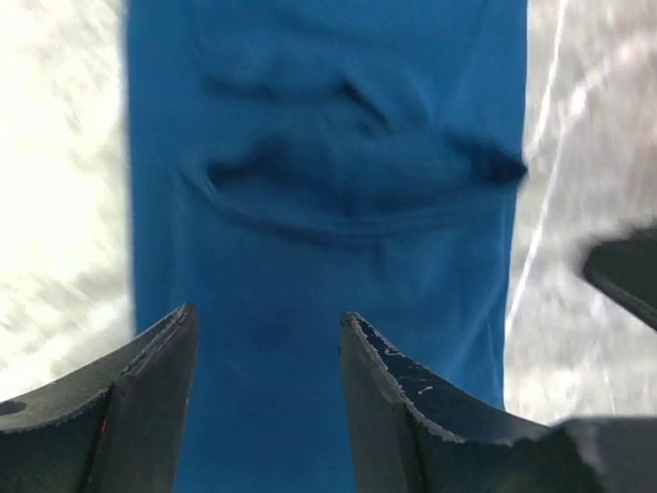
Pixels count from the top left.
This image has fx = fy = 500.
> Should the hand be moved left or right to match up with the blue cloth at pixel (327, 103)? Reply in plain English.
From what I can see, right.
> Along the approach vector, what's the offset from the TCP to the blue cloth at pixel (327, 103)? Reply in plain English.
About 0.148 metres, forward only.
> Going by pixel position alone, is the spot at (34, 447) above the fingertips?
No.
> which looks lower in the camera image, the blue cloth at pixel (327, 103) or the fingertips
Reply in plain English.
The fingertips are lower in the camera image.
